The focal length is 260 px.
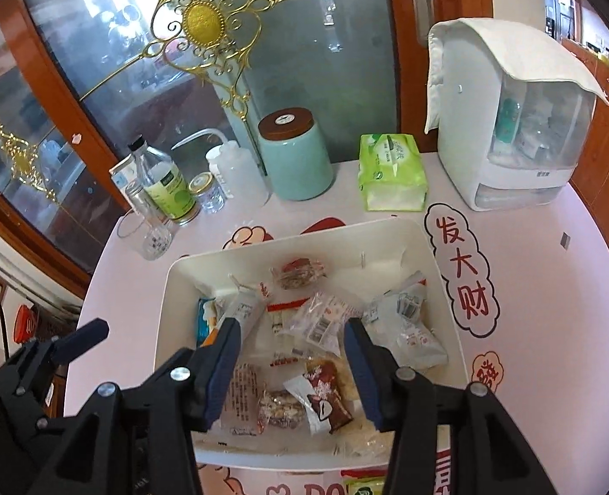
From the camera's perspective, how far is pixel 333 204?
41.9cm

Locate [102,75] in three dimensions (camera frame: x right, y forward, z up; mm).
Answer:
(-358, 284, 319)

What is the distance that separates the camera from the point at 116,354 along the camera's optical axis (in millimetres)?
334

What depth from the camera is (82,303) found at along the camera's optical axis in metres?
0.994

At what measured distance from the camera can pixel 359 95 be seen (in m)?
0.402

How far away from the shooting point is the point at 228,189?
0.460 m

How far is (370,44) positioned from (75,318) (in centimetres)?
172.1

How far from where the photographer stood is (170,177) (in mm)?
395

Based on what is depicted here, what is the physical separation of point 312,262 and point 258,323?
104mm

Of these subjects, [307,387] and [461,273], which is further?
[461,273]

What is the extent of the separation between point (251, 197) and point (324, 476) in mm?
425

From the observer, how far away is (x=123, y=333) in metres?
0.357

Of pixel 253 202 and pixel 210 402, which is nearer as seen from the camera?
pixel 210 402

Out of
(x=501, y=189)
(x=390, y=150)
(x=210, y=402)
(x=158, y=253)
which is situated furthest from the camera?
(x=158, y=253)

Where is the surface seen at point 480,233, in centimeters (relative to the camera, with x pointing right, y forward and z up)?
(26.9, 33.2, 2.3)

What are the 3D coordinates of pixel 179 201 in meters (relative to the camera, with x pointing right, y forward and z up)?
(-0.226, 0.429, 0.085)

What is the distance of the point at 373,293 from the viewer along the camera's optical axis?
1.041ft

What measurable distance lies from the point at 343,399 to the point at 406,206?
0.281 meters

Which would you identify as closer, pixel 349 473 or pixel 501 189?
pixel 349 473

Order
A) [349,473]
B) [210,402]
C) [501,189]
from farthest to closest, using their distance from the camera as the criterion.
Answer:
[501,189], [349,473], [210,402]

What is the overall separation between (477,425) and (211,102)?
0.503m

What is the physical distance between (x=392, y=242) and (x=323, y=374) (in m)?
0.172

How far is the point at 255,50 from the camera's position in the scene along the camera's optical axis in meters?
0.322
